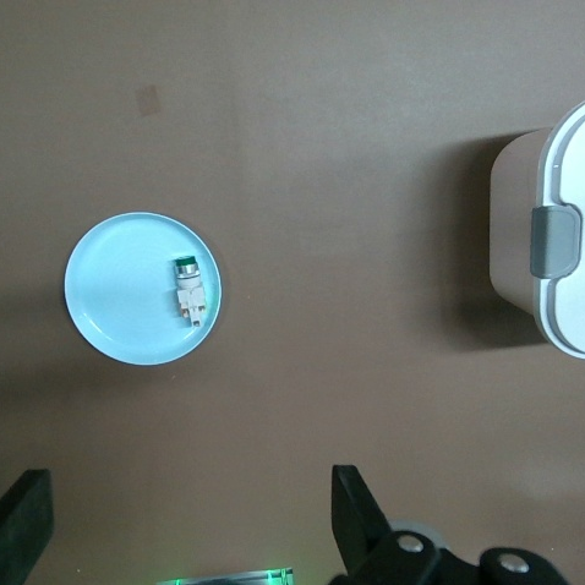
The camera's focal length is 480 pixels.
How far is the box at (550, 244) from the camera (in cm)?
43.0
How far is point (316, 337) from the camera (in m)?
0.59
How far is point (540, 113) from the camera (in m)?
0.53
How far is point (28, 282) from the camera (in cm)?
57.3
